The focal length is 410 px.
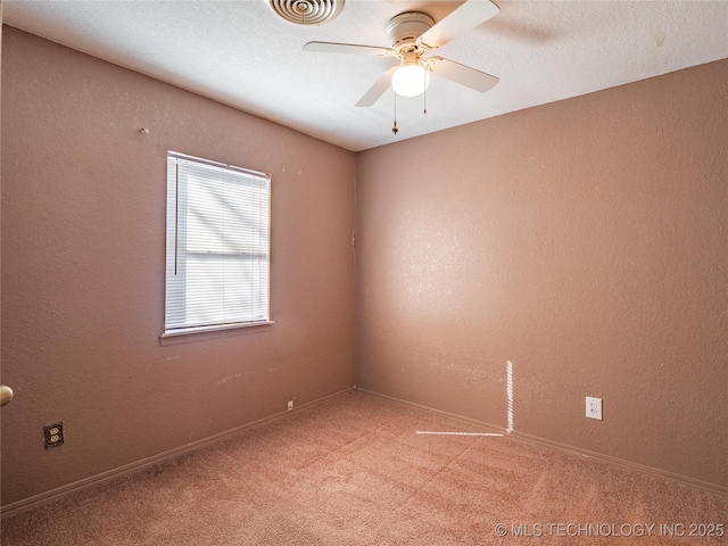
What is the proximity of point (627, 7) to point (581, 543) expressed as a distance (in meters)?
2.44

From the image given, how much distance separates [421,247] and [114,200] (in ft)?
7.35

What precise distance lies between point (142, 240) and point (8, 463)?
1290 mm

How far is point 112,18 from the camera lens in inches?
77.0

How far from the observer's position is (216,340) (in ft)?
9.29

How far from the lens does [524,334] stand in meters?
2.92

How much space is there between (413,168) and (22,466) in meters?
3.21

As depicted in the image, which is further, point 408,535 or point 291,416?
point 291,416

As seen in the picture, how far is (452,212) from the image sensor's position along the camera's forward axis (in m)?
3.29

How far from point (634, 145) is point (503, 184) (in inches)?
32.5

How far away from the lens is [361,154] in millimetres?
3936

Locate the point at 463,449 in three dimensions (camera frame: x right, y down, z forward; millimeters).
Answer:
(669, 1189, 2748)

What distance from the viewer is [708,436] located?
2271 mm

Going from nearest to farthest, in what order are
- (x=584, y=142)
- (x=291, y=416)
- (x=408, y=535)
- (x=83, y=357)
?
(x=408, y=535) → (x=83, y=357) → (x=584, y=142) → (x=291, y=416)

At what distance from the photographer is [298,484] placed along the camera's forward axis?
2.30 metres

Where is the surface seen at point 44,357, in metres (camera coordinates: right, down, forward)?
(-1.65, 0.44, 2.12)

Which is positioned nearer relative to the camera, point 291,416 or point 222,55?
point 222,55

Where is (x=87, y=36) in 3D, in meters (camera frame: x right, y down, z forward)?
(-1.42, -1.21, 2.10)

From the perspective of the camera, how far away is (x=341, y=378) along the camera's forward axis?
151 inches

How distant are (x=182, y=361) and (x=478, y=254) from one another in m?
2.24

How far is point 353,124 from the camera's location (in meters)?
3.25

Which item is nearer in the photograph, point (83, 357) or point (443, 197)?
point (83, 357)

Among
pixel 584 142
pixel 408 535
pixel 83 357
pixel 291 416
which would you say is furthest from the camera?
pixel 291 416
